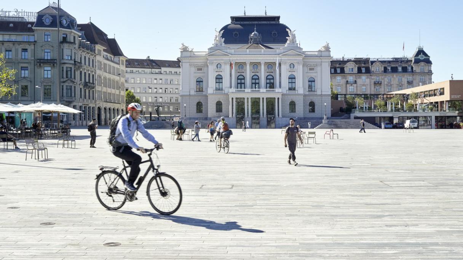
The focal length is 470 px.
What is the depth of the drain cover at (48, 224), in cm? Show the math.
Edge pixels: (40, 224), (55, 223)
Actual size ≈ 24.4 cm
Size in pixels = √((55 - 40)² + (224 - 223)²) = 15 px
Depth = focal length · actual size / size in pixels = 470 · 24.4 / 15 = 764.5 cm
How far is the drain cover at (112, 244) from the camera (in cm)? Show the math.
Edge pixels: (103, 244), (121, 244)
Actual size ≈ 24.4 cm
Size in pixels = 121 - 103 = 18 px
Depth = focal length · actual size / size in pixels = 470 · 24.4 / 18 = 637.1 cm
